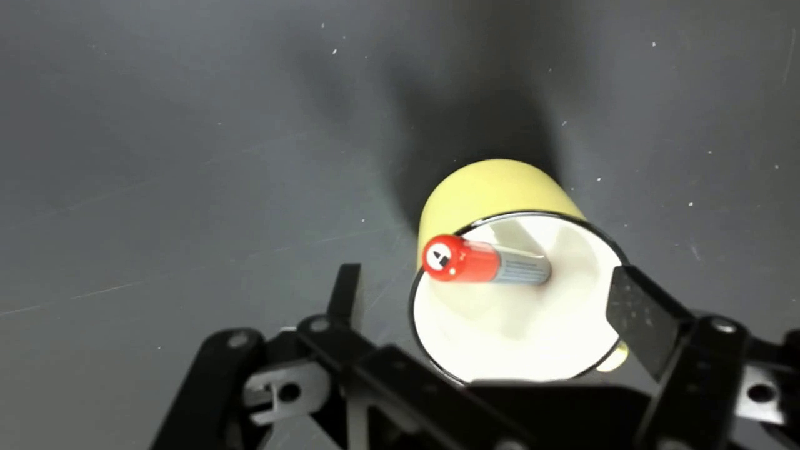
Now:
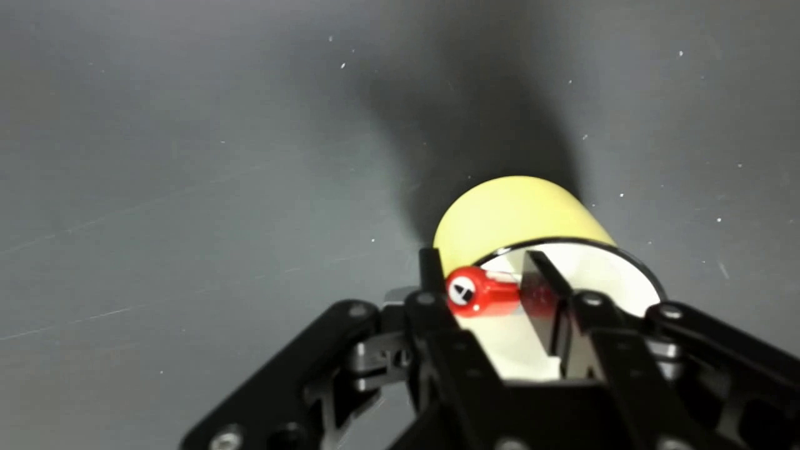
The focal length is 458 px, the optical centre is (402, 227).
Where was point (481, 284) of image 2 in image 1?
[457, 250]
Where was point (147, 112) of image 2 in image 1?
[144, 94]
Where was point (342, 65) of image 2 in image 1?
[334, 51]
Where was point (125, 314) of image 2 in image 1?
[123, 290]
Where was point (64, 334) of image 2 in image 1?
[62, 310]
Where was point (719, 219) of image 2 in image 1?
[691, 204]
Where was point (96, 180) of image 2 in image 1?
[95, 159]
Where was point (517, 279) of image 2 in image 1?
[497, 248]
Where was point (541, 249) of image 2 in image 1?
[518, 220]
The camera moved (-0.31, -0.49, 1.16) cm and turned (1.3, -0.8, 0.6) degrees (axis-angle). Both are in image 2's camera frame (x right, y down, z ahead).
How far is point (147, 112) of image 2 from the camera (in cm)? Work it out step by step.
Match in image 1: (144, 94)
Lens distortion: small
Without the rotation = (144, 94) rotated by (-1.3, 0.8, -0.6) degrees = (153, 109)
Parallax in x = 153 − 147 = 6 px, too small to triangulate
Depth ≈ 23.6 cm
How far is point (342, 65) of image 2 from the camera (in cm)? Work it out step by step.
Match in image 1: (334, 51)
Lens distortion: small
Without the rotation = (334, 51) rotated by (-1.3, 0.8, -0.6) degrees = (339, 64)
Parallax in x = 339 − 342 = -3 px, too small to triangulate
Depth ≈ 22.2 cm
